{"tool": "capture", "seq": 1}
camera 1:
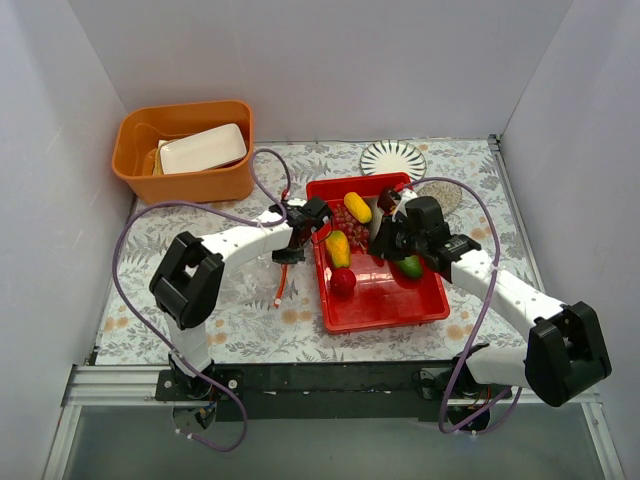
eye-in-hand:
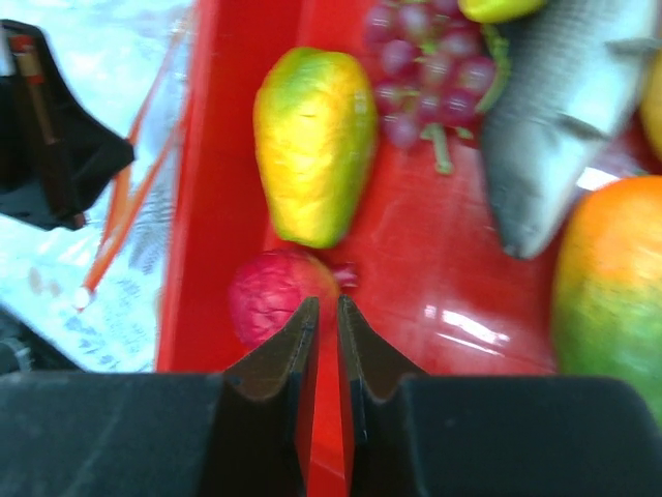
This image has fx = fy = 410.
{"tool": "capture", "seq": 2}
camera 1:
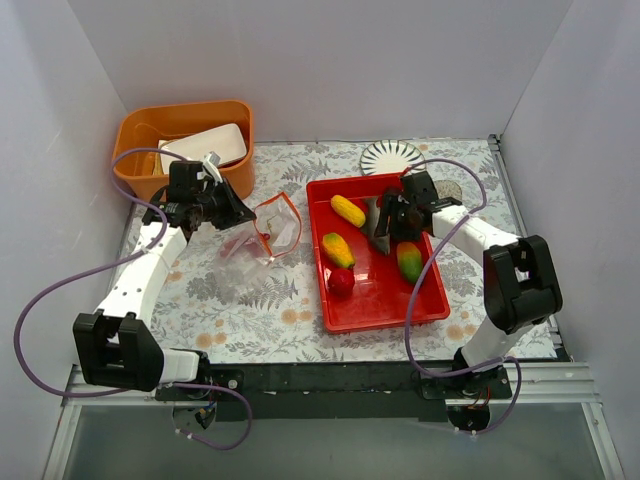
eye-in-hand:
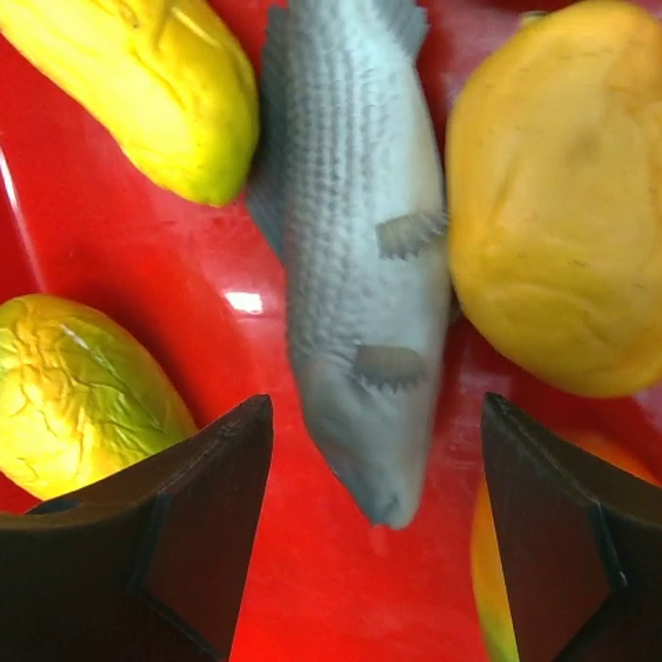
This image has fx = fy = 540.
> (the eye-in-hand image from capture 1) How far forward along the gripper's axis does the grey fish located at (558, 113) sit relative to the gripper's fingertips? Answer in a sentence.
For the fingertips to be even with the grey fish located at (558, 113), the arm must advance 0.070 m.
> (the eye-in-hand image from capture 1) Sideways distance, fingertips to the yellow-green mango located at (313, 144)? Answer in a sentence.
In the left-right direction, the yellow-green mango located at (313, 144) is displaced from the claw by 0.008 m left.
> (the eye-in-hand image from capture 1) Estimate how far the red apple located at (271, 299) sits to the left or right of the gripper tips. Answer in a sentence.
The side offset from the fingertips to the red apple located at (271, 299) works out to 0.031 m left.
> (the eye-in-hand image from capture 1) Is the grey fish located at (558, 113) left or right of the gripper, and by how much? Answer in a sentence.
Centering the tool tip on the grey fish located at (558, 113) calls for a sideways translation of 0.095 m right.
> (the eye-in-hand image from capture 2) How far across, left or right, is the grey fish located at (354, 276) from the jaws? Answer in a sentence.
I need to move sideways to line up with the grey fish located at (354, 276), and the move is 0.006 m left.
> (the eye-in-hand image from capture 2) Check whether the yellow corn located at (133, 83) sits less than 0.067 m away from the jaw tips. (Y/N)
N
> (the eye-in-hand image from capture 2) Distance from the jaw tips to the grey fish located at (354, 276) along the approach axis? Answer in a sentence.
The grey fish located at (354, 276) lies ahead of the gripper tips, along the gripper axis, by 0.024 m.
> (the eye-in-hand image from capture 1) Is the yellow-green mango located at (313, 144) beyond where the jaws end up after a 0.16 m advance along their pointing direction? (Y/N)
N
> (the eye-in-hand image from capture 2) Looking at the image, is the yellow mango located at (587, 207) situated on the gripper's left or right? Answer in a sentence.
To bring the tool in line with the yellow mango located at (587, 207), nudge it right.
